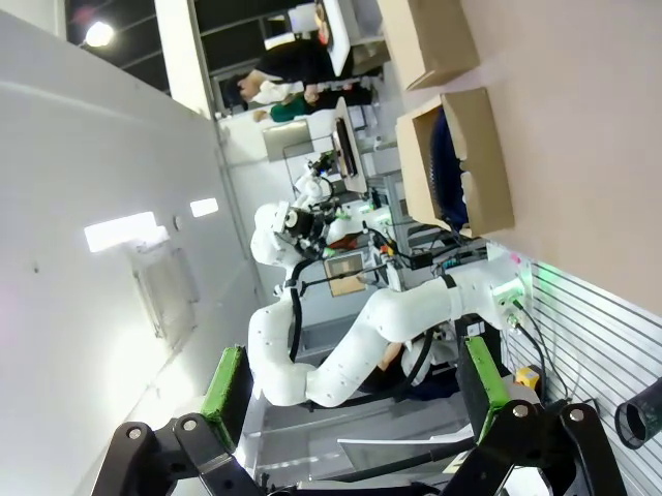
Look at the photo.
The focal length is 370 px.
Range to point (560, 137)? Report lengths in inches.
I'd say 15.8in.
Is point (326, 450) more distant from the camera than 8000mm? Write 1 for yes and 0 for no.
0
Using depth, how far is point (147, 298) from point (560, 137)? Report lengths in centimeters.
Straight line: 283.3cm.
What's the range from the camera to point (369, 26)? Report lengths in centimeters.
Looks like 180.5cm.
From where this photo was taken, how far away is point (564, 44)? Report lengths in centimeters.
I'd say 32.4cm.
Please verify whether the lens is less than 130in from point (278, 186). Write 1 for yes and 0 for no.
0
